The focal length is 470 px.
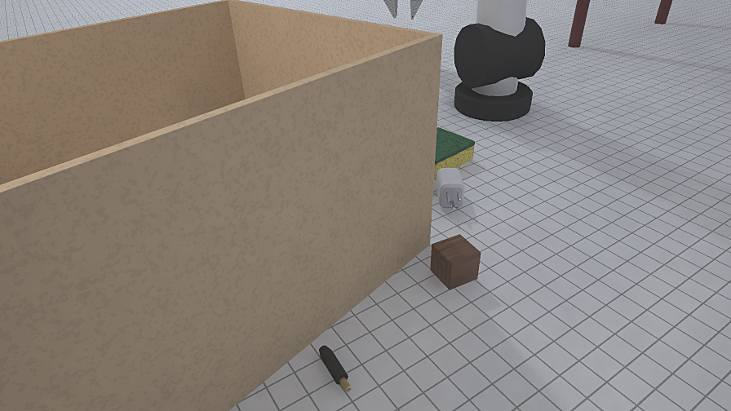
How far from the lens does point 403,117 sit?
387 mm

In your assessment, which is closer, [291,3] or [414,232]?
[414,232]

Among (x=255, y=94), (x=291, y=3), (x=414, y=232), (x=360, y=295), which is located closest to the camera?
(x=360, y=295)

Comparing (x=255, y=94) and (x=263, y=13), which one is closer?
(x=263, y=13)

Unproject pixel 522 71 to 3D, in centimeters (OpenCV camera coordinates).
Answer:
(25.4, -21.7, 76.0)

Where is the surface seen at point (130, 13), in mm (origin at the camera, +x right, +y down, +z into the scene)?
(-816, -669, 1638)

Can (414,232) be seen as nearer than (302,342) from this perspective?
No

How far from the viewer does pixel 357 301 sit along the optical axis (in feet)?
1.43

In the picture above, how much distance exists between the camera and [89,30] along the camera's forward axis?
45.3cm

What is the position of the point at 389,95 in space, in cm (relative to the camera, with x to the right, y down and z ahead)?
(1.9, -8.5, 36.3)

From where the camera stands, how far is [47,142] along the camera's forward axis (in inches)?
18.09

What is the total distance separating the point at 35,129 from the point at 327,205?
310 millimetres

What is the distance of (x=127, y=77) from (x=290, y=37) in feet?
0.58

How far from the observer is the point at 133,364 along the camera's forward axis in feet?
0.89

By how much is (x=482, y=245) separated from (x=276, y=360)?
24.9 centimetres

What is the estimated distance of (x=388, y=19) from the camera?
145.2 cm

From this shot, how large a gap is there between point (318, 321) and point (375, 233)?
9.0 cm

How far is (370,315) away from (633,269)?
26.7 centimetres

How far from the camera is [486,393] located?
14.00 inches

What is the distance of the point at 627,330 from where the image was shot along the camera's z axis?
0.40m

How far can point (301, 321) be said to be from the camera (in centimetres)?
37.9

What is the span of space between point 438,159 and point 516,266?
191 mm

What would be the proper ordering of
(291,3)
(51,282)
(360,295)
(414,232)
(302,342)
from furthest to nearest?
(291,3) > (414,232) > (360,295) > (302,342) > (51,282)
